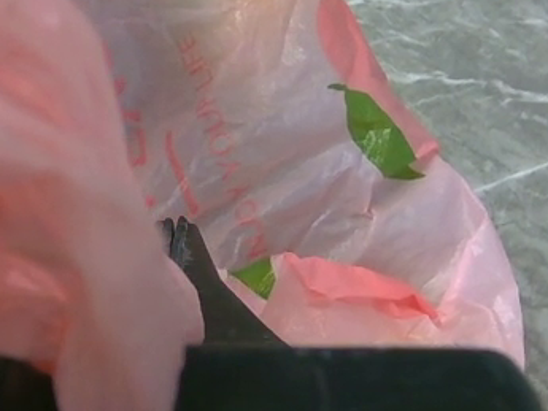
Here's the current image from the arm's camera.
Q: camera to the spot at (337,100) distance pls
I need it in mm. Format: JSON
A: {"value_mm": 215}
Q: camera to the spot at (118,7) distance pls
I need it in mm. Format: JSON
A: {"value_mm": 203}
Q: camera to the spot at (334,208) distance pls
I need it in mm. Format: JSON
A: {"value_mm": 213}
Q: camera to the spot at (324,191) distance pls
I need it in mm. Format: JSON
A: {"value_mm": 212}
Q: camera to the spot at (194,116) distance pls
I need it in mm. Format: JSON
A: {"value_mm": 203}
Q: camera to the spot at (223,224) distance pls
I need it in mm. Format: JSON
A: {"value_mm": 205}
